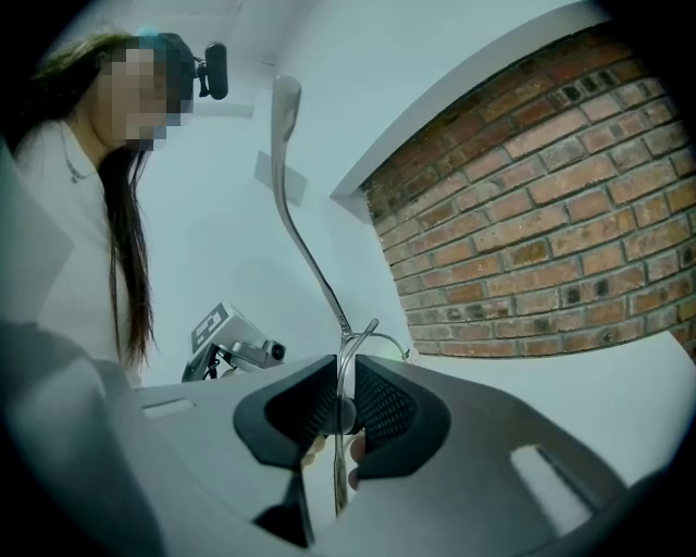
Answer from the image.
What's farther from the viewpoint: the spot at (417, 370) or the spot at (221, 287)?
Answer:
The spot at (221, 287).
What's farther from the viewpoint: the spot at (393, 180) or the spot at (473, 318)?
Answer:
The spot at (393, 180).
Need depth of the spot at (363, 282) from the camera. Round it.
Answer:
Around 22 in.
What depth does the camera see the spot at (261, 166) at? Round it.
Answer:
Around 20 in.
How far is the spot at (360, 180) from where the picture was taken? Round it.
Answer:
Around 20 in.
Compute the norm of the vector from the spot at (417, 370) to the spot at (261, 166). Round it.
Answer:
Around 29 in.
